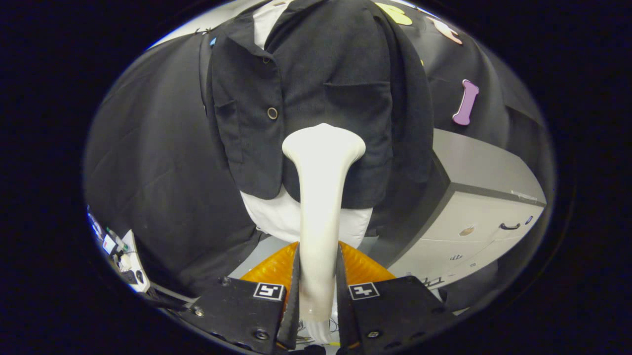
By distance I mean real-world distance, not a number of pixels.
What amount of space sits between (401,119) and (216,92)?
0.386 meters

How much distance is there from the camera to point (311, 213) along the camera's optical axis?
12.6cm

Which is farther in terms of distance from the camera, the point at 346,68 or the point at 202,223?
the point at 202,223

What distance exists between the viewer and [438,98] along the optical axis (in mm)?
438

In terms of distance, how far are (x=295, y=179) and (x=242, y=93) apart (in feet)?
0.715

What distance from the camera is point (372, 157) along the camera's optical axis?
0.225 m

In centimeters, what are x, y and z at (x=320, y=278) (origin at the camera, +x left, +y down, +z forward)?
(0.0, 8.7, 10.0)

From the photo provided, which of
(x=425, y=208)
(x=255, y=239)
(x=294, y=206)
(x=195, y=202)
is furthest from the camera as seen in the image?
(x=255, y=239)

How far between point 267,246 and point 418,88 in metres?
1.572

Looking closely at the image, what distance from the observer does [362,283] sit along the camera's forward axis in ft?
0.218

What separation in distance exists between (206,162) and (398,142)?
104.4 centimetres

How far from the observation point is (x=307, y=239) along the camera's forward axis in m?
0.117

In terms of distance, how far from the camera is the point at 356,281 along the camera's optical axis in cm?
7.5

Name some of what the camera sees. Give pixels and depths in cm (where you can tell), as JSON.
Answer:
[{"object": "grey cabinet", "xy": [474, 207]}, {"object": "dark curved handle", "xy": [509, 226]}, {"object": "cream garment steamer", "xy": [321, 197], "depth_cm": 13.0}, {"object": "dark jacket", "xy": [316, 88], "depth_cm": 19.5}]

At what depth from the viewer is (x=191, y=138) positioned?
0.670 meters

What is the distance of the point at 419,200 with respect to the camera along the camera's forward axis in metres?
0.277

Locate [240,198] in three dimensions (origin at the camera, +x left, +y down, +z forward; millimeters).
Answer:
(650, 178, 1164)

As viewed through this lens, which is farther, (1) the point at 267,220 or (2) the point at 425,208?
(1) the point at 267,220
